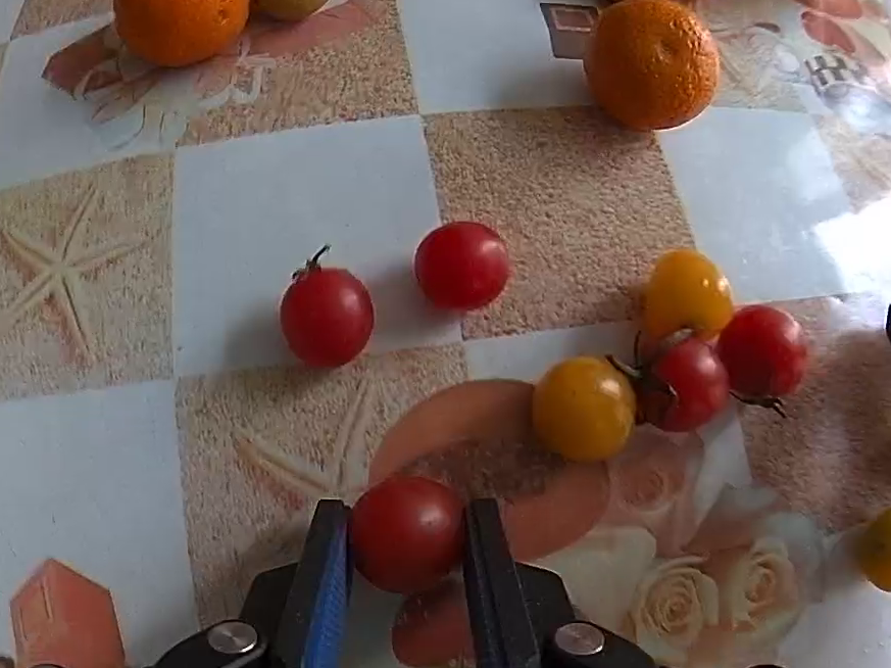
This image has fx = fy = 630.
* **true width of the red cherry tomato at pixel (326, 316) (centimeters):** 2
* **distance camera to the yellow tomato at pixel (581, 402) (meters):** 0.12
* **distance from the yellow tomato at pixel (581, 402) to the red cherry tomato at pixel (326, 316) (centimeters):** 5
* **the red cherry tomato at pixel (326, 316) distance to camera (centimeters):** 12
